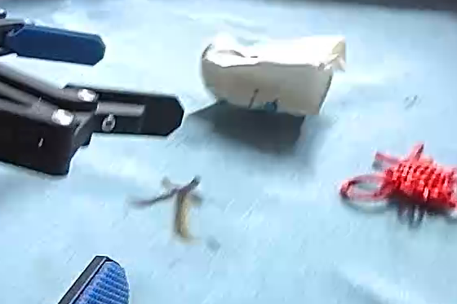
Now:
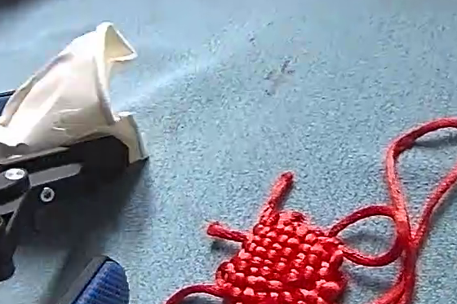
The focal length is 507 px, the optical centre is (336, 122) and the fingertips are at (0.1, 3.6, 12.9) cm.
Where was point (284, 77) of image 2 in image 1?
[415, 102]
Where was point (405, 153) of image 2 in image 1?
out of view
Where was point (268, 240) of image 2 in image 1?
[416, 164]
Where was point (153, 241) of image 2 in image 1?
[332, 153]
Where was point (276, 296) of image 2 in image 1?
[421, 187]
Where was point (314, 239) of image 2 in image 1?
[440, 170]
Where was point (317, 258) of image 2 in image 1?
[442, 178]
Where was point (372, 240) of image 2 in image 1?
out of view
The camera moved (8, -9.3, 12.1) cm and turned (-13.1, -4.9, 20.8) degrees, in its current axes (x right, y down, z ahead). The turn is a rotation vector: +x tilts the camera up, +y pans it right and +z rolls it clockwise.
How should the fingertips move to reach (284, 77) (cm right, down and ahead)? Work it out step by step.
Match in image 1: (415, 102)
Lens distortion: small
Corrected for the turn = (415, 102) rotated by (13.1, 4.9, -20.8) degrees = (429, -53)
Parallax in x = 429 - 284 = 145 px
Pixels from centre = 429 - 336 = 93 px
Depth = (focal length * move right - pixels from centre * move ahead) / parallax = (507 * 8 - 93 * 12.1) / 145 = (4056 - 1125.3) / 145 = 2930.7 / 145 = 20.2 cm
Right of the camera = (x - centre x) * depth / focal length = (284 - 336) * 20.2 / 507 = -2.1 cm
Down from the camera = (y - centre y) * depth / focal length = (77 - 122) * 20.2 / 507 = -1.8 cm
Offset = (right, down, depth) - fingertips = (-2.1, -1.8, 20.2) - (0.1, 3.6, 12.9) = (-2.2, -5.4, 7.3) cm
Is that point where the fingertips would close? no
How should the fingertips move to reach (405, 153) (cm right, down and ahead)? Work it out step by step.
Match in image 1: out of view, so can't triangulate
Depth ~ 15.9 cm
Right of the camera = (x - centre x) * depth / focal length = (405 - 336) * 15.9 / 507 = 2.2 cm
Down from the camera = (y - centre y) * depth / focal length = (153 - 122) * 15.9 / 507 = 1.0 cm
Offset = (right, down, depth) - fingertips = (2.2, 1.0, 15.9) - (0.1, 3.6, 12.9) = (2.1, -2.6, 3.0) cm
Is that point where the fingertips would close? no
